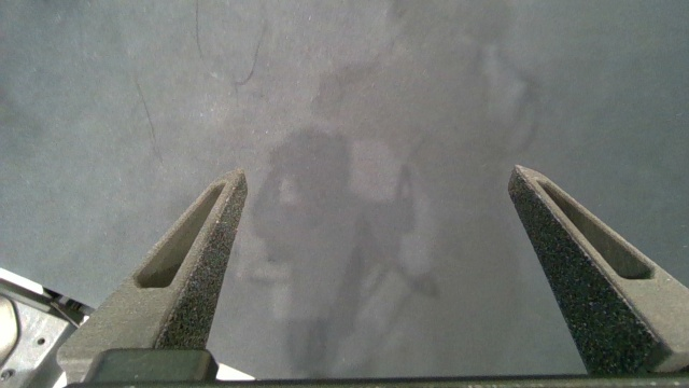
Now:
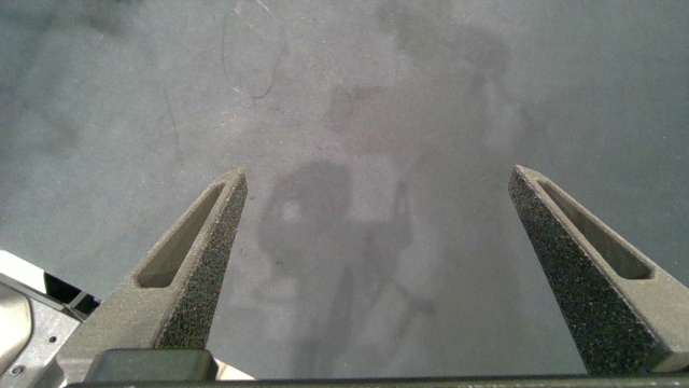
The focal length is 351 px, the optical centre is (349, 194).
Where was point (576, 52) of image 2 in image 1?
[587, 23]
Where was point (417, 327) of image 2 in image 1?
[416, 319]
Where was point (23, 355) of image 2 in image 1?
[11, 358]
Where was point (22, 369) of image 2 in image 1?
[11, 372]
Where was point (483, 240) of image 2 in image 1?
[485, 229]
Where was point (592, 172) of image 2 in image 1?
[600, 155]
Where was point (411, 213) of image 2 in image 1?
[409, 204]
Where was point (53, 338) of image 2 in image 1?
[41, 340]
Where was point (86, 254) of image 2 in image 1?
[65, 258]
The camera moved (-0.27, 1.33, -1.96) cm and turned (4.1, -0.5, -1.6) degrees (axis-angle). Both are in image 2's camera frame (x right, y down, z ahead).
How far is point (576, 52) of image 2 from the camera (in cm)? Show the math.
Same point in image 1: (587, 23)
Lens distortion: small
Without the rotation = (587, 23) rotated by (-4.1, 0.5, 1.6) degrees = (588, 59)
Shift in x = 588 - 576 = 12 px
Pixels from centre = 588 - 349 = 239 px
Depth = (focal length * move right - pixels from centre * move ahead) / shift = (351 * (-0.27) - 239 * (-1.96)) / 12 = (-94.77 - (-468.44)) / 12 = 373.67 / 12 = 31.1 cm
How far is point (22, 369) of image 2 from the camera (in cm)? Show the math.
Same point in image 1: (11, 372)
Lens distortion: small
Without the rotation = (11, 372) rotated by (-4.1, 0.5, 1.6) degrees = (-1, 393)
Shift in y = 393 - 369 = 24 px
Pixels from centre = 393 - 194 = 199 px
Depth = (focal length * move down - pixels from centre * move ahead) / shift = (351 * 1.33 - 199 * (-1.96)) / 24 = (466.83 - (-390.04)) / 24 = 856.87 / 24 = 35.7 cm
